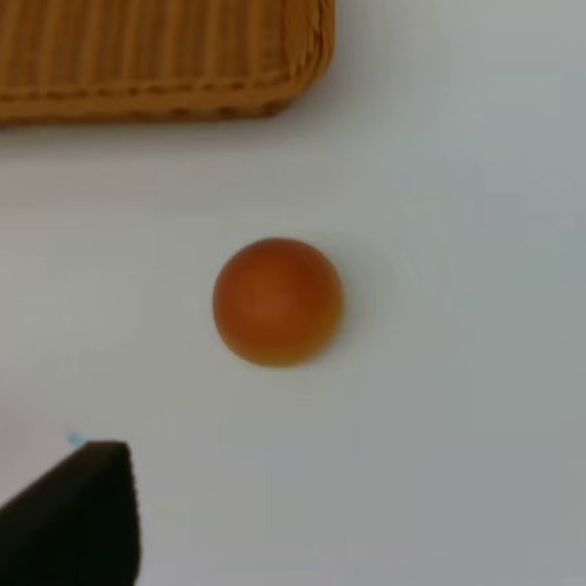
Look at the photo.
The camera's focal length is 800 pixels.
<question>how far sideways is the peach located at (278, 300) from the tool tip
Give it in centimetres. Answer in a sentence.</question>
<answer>The left/right displacement of the peach located at (278, 300) relative to the tool tip is 5.5 centimetres left.</answer>
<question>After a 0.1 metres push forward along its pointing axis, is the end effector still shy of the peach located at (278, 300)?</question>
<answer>yes</answer>
